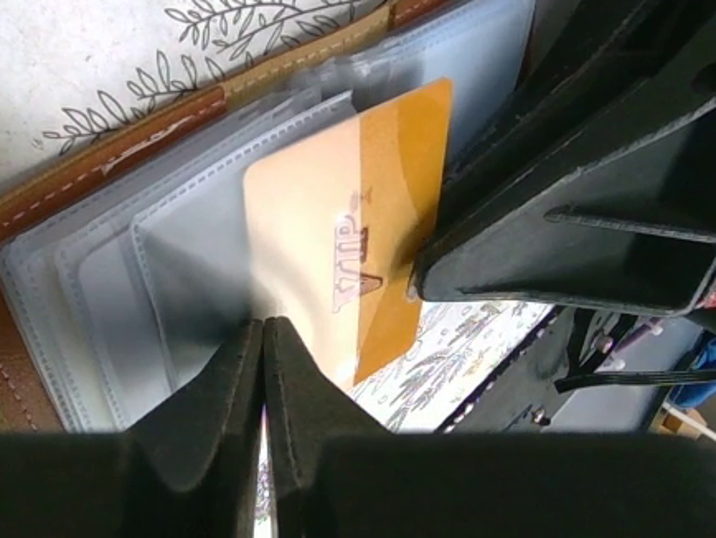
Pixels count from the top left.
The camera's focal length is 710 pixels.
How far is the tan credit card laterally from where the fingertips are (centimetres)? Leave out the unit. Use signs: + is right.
+1.7
